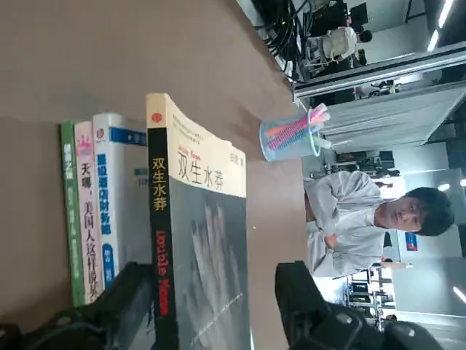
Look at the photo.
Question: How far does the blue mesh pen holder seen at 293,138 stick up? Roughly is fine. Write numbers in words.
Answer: nine centimetres

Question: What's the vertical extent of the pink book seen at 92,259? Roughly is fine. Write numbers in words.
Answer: three centimetres

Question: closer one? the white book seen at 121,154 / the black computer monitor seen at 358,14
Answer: the white book

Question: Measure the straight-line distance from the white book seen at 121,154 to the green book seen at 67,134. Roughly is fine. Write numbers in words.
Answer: four centimetres

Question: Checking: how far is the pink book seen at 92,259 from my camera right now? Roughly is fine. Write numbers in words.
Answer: seventeen centimetres

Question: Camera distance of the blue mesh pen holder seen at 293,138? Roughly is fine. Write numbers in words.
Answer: fifty-one centimetres

